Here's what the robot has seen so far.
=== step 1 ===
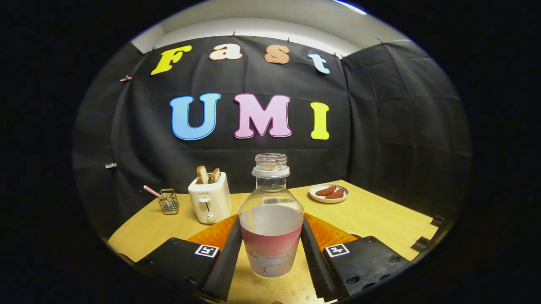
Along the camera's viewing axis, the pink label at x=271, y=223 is 10 centimeters out.
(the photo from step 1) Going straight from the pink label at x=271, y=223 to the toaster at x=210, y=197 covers 33 centimeters.
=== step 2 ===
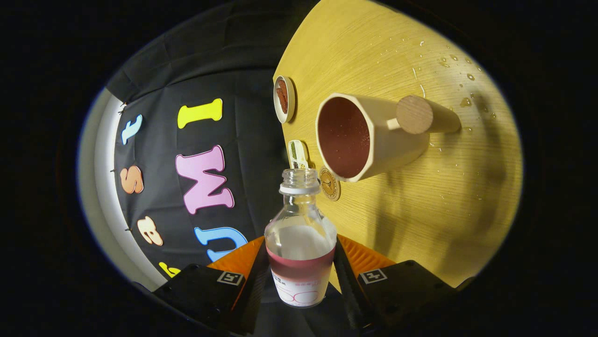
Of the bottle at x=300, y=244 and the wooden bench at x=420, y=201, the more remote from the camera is the wooden bench.
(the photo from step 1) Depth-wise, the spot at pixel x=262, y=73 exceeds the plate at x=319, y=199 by 16 centimeters.
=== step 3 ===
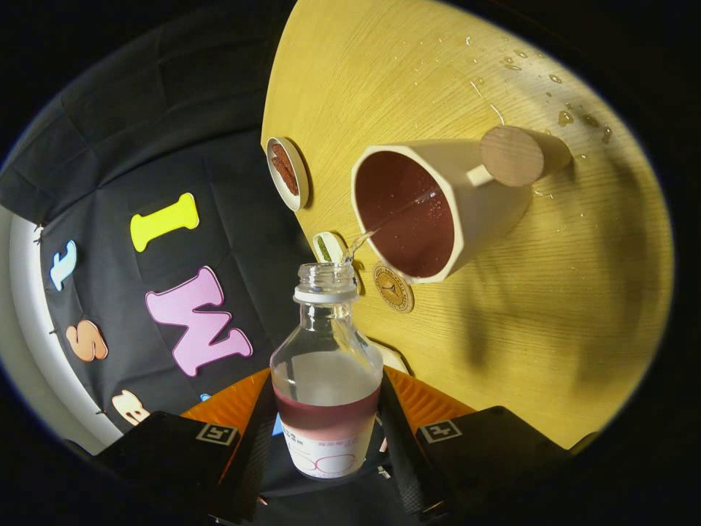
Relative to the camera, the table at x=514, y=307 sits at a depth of 19 centimeters.
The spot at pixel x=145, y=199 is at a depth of 61 centimeters.
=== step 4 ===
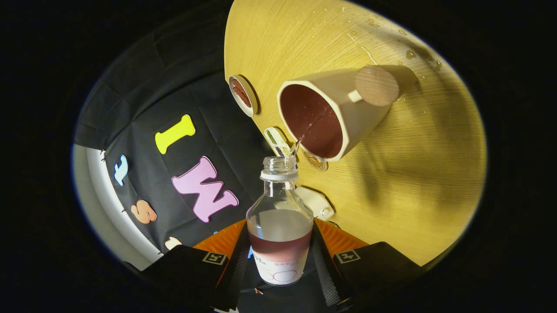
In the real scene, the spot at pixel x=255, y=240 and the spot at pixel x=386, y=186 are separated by 24 centimeters, point to point.
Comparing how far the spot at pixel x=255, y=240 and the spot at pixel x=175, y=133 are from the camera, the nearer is the spot at pixel x=255, y=240.
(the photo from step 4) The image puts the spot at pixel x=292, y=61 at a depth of 22 centimeters.
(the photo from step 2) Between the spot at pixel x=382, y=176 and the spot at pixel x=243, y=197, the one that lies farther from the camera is the spot at pixel x=243, y=197.
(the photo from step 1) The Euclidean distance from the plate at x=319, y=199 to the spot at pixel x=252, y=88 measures 76 centimeters.
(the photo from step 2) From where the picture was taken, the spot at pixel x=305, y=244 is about 10 centimeters away.
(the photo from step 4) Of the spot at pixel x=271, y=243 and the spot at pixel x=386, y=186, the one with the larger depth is the spot at pixel x=386, y=186.
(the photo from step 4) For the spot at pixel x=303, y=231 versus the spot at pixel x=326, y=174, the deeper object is the spot at pixel x=326, y=174.
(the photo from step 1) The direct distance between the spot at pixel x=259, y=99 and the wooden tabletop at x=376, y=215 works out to 87 centimeters.
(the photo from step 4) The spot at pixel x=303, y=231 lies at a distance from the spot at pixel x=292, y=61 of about 32 centimeters.
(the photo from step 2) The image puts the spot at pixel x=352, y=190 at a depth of 30 centimeters.
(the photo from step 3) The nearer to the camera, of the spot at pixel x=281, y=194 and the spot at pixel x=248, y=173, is the spot at pixel x=281, y=194.
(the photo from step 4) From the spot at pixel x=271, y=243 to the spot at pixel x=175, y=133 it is 86 centimeters.
